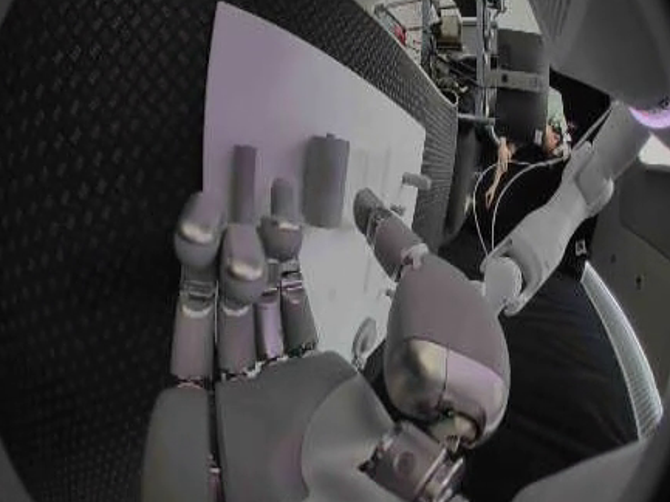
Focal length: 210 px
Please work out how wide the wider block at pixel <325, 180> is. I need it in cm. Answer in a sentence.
A gripper closing on the wider block at pixel <325, 180> needs an opening of about 3.6 cm.

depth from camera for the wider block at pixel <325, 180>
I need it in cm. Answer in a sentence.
The estimated depth of the wider block at pixel <325, 180> from the camera is 16.7 cm.

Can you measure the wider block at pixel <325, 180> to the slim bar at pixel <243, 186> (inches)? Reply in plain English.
Straight-line distance, the wider block at pixel <325, 180> to the slim bar at pixel <243, 186>: 2.7 in.

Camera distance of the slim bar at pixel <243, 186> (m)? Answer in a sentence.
The distance from the camera to the slim bar at pixel <243, 186> is 0.127 m.

